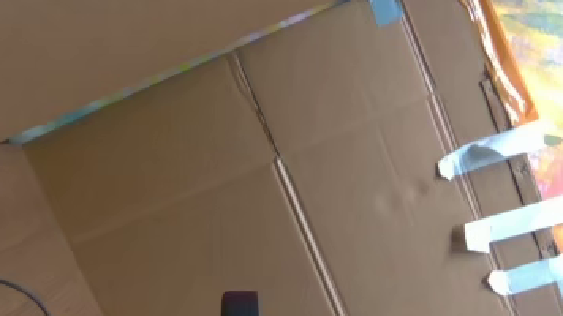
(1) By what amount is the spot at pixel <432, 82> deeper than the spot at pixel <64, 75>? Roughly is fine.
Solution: It's 29 cm farther away.
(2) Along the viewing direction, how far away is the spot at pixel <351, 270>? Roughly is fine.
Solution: Roughly 97 cm.
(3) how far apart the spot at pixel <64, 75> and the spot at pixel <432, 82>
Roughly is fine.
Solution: I'd say 62 cm.
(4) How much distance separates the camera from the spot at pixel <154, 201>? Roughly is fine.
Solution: Around 97 cm.
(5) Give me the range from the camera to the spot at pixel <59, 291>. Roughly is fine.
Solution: About 87 cm.
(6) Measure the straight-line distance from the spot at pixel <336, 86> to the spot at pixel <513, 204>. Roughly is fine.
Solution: My estimate is 39 cm.
